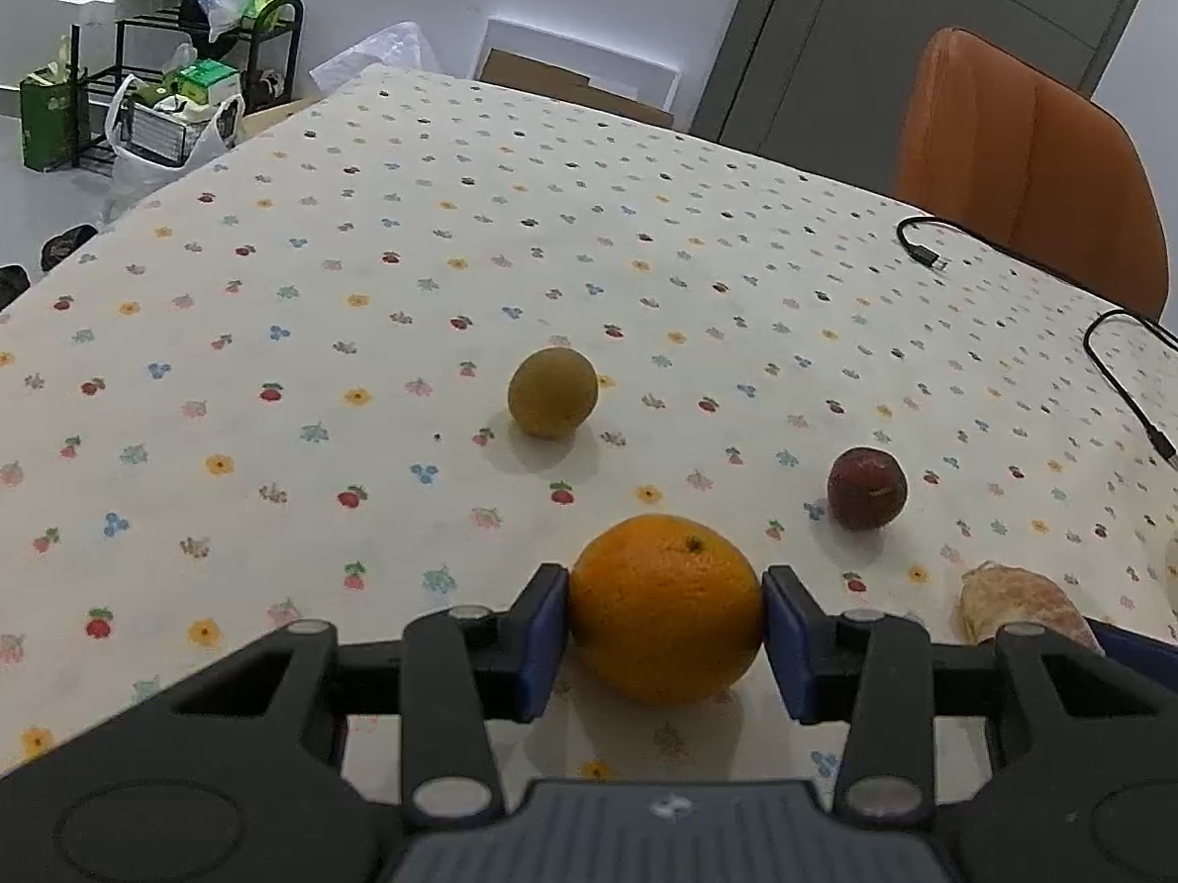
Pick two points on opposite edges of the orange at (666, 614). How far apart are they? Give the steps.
True size ≈ 3.8 cm
Opposite edges: (663, 515), (670, 705)
Size in pixels = √((670 − 663)² + (705 − 515)²) = 190 px
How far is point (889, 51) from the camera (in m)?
1.503
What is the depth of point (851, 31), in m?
1.482
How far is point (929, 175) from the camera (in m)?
0.558
